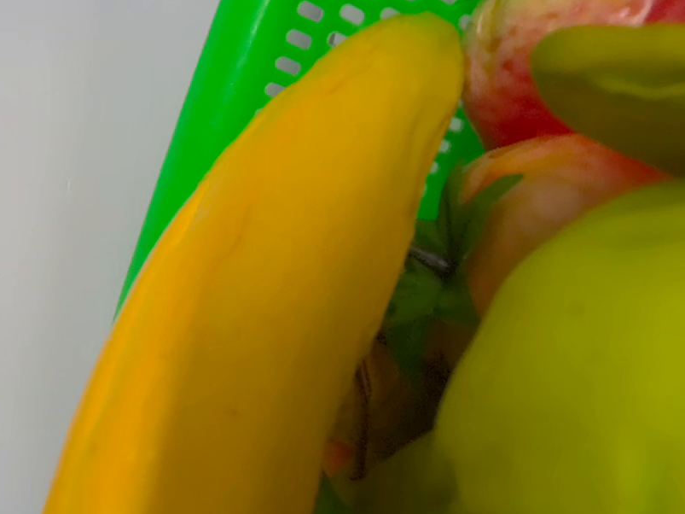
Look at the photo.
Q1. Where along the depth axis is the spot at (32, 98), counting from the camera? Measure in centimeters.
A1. 21.2 centimeters

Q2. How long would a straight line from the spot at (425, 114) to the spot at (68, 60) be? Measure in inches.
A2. 7.2 inches

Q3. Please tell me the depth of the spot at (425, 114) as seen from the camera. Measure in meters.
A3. 0.092 meters

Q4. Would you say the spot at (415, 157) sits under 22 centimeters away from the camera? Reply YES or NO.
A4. YES

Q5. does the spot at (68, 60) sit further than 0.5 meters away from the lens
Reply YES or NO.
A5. NO

